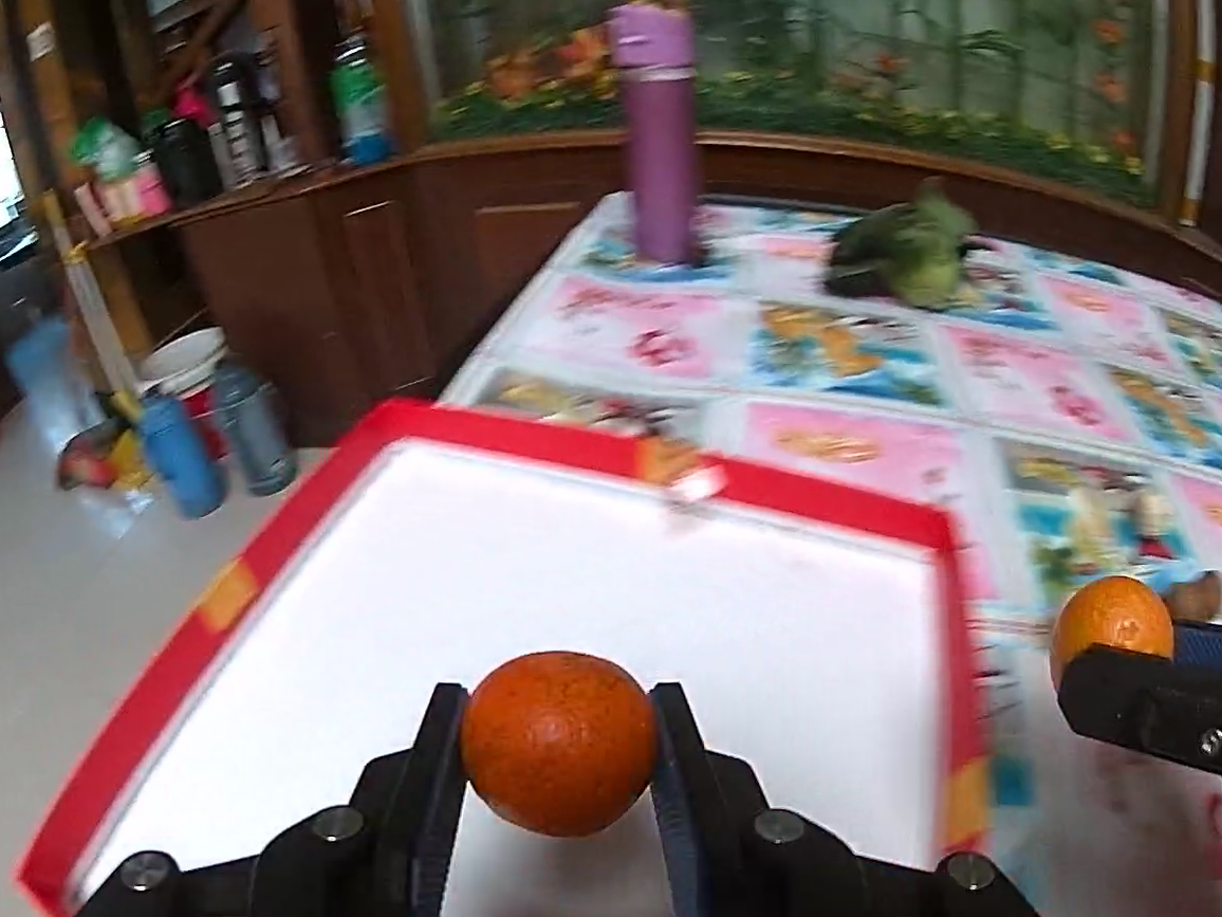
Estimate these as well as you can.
Input: If this scene were split into depth-ordered layers for compositing, would the layer for the orange at x=557, y=729 sit below the layer for the purple cylinder at x=651, y=41?
Output: no
Input: Would the orange at x=557, y=729 take up more of the picture if it were relocated to the purple cylinder at x=651, y=41's position?
Output: no
